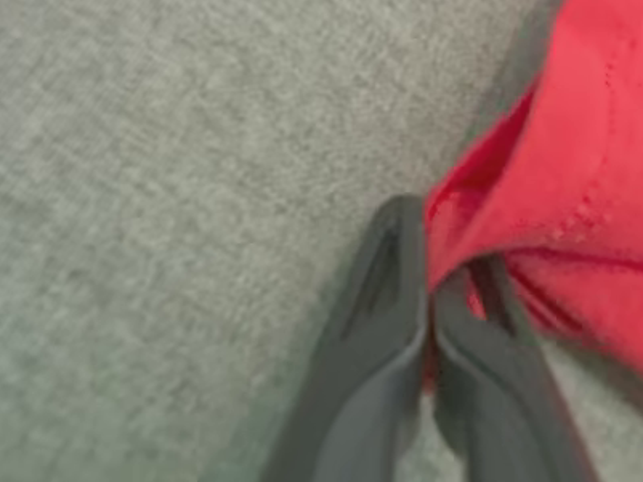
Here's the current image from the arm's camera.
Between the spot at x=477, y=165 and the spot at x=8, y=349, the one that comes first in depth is the spot at x=8, y=349.
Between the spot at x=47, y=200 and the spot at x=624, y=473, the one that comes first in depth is the spot at x=47, y=200.
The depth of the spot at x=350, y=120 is 10.6 centimeters.
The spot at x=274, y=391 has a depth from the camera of 9.4 centimeters.
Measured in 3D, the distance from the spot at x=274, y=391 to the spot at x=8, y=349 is 2.9 centimeters.
